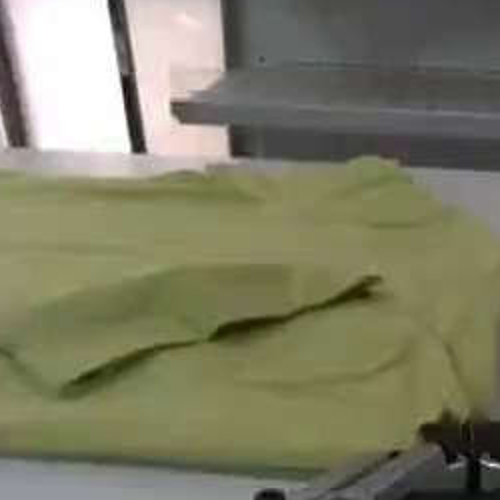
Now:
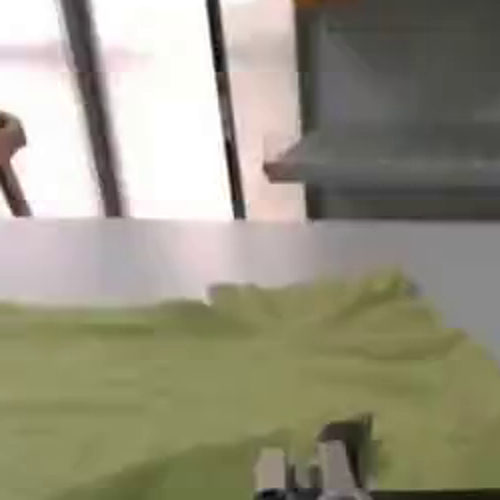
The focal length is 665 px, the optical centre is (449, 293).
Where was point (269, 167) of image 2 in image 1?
[180, 107]
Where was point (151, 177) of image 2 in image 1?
[60, 116]
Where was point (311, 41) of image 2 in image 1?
out of view
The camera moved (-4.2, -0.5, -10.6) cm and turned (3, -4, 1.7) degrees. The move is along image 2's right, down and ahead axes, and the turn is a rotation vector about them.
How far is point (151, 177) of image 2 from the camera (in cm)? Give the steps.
Match in image 1: (60, 116)
Lens distortion: too large to triangulate
Depth by eye ≈ 191.6 cm
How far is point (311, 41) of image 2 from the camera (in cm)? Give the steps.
Match in image 1: out of view, so can't triangulate
Depth by eye ≈ 149.6 cm
